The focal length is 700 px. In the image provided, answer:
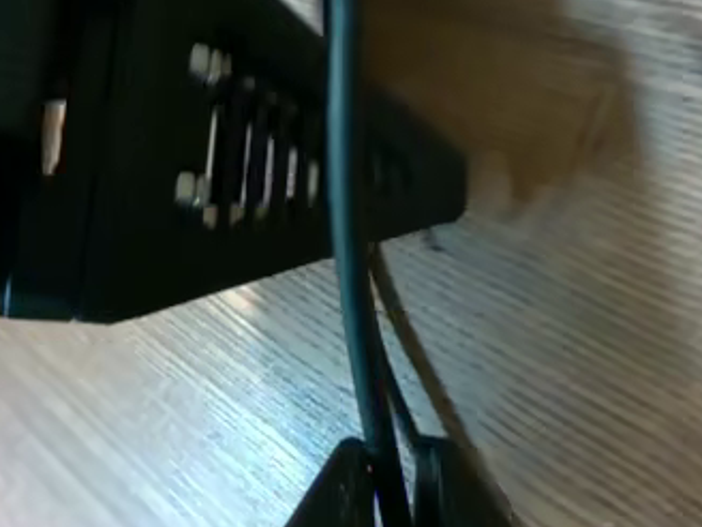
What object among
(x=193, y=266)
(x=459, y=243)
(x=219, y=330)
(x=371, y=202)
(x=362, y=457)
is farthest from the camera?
(x=219, y=330)

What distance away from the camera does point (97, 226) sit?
0.102 meters

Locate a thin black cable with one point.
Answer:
(345, 153)

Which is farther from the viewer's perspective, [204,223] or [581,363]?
[581,363]

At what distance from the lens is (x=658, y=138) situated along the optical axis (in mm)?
133

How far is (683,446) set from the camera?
0.132 m

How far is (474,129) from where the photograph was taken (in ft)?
0.522

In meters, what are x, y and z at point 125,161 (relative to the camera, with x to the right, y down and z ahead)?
(-0.033, -0.015, 0.103)

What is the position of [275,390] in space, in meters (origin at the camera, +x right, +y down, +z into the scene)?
(-0.021, 0.035, 0.200)

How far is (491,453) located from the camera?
0.519ft

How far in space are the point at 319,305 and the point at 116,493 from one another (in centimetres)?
11.3

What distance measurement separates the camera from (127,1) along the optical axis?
104 millimetres

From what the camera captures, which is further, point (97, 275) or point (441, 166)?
point (441, 166)

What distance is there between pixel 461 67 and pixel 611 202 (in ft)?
0.159

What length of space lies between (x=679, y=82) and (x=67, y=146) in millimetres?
111

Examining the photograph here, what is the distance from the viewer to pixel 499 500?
157 mm

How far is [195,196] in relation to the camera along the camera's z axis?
0.372ft

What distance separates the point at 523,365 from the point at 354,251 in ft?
0.217
